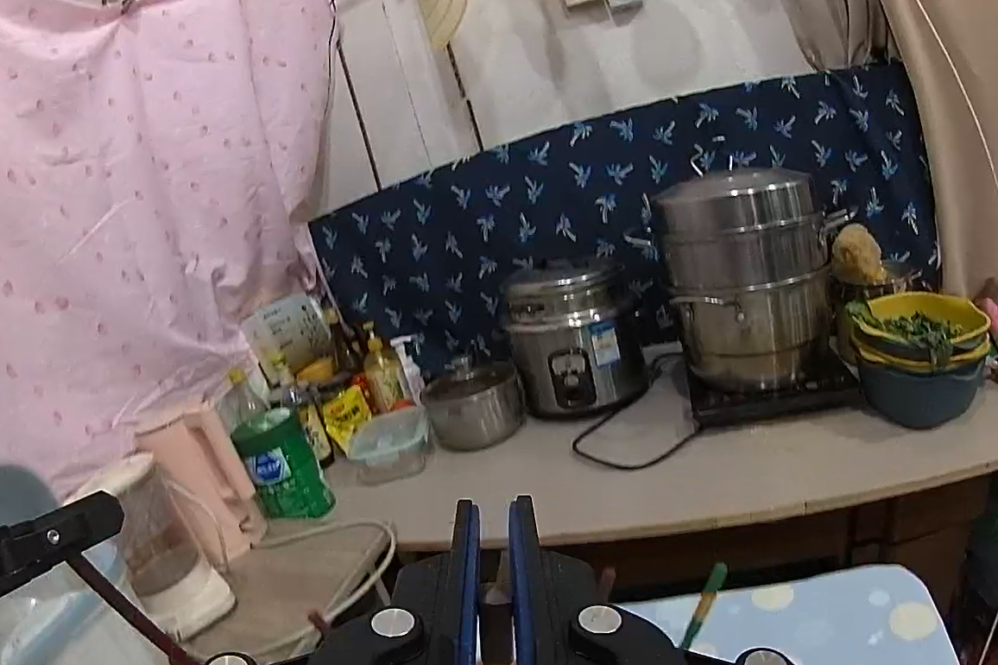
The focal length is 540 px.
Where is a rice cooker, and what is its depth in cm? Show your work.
Pixel: (569, 313)
Edges: (511, 345), (636, 328)
Size in pixels = √((636 - 511)² + (345 - 328)²) = 126 px
Real size ≈ 22.7 cm
Depth = focal length × real size / size in pixels = 540 × 22.7 / 126 = 97.3 cm
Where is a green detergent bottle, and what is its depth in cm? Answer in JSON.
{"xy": [272, 442], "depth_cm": 80.9}
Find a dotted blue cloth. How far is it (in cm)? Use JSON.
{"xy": [415, 258], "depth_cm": 123.9}
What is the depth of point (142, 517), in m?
0.600
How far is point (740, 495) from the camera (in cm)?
62.6
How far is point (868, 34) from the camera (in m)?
0.731
